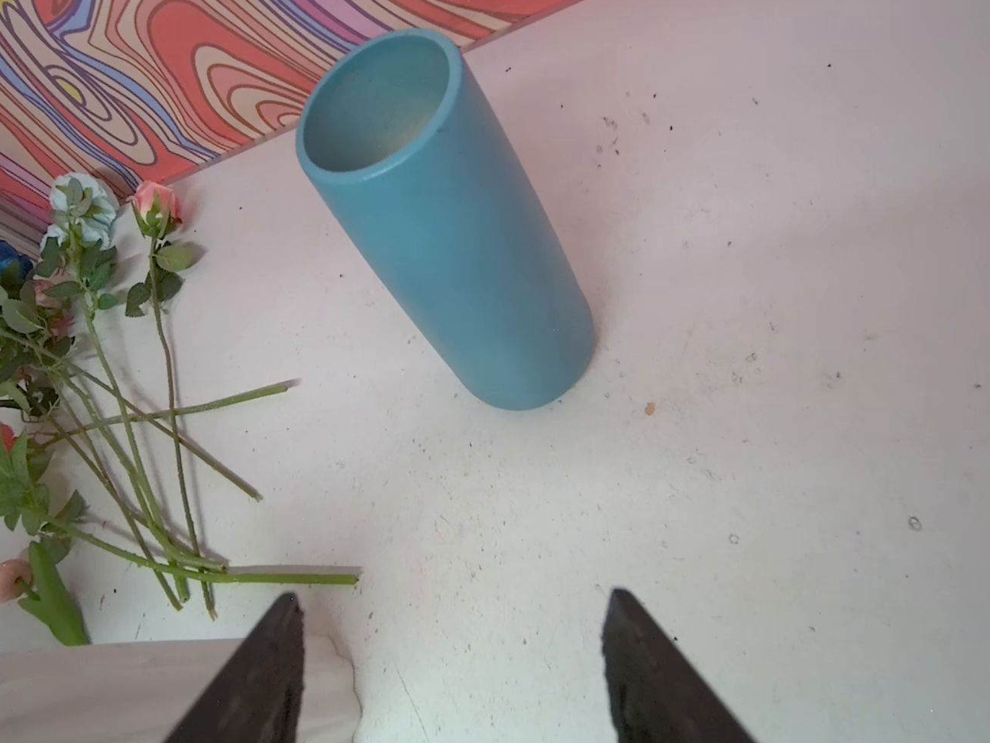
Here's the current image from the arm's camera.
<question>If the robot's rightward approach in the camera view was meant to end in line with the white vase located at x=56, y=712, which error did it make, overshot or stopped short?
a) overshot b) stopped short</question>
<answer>a) overshot</answer>
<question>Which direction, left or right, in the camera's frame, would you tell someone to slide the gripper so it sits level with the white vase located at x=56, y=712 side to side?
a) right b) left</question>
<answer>b) left</answer>
